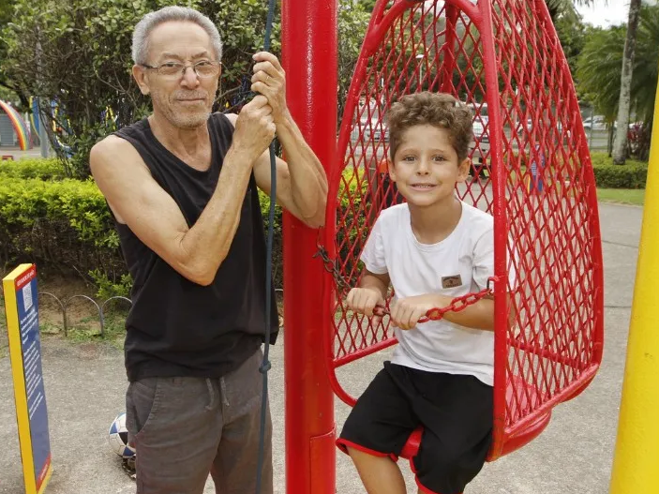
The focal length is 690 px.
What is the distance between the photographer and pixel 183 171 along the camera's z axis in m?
1.80

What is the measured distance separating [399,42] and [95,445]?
2.52 m

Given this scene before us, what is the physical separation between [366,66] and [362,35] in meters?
4.14

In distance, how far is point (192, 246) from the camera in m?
1.65

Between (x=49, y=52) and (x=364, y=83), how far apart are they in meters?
4.45

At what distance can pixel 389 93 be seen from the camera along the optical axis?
244 cm

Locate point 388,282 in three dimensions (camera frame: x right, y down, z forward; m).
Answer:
(0.18, 0.11, 2.11)

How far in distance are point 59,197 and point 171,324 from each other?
3.87 metres

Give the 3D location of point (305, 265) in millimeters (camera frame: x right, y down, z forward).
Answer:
(-73, 56, 2048)

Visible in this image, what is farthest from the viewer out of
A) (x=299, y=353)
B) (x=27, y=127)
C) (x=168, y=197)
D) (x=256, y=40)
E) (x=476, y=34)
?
(x=27, y=127)

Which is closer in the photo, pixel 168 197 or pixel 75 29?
pixel 168 197

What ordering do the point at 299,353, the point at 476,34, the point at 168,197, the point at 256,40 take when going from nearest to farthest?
the point at 168,197 → the point at 299,353 → the point at 476,34 → the point at 256,40

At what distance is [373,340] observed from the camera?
2.39 meters

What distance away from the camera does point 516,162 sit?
1.79 meters

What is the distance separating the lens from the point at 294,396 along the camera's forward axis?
212 cm

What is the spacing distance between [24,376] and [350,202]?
1576 mm

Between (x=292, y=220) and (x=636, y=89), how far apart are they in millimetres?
18262

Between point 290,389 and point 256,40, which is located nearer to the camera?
point 290,389

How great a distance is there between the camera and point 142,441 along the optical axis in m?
1.87

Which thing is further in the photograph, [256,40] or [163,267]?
[256,40]

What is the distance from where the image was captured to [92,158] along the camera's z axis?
1.76m

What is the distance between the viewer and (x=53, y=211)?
5268mm

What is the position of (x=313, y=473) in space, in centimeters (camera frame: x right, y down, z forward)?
(-5, 72, 218)
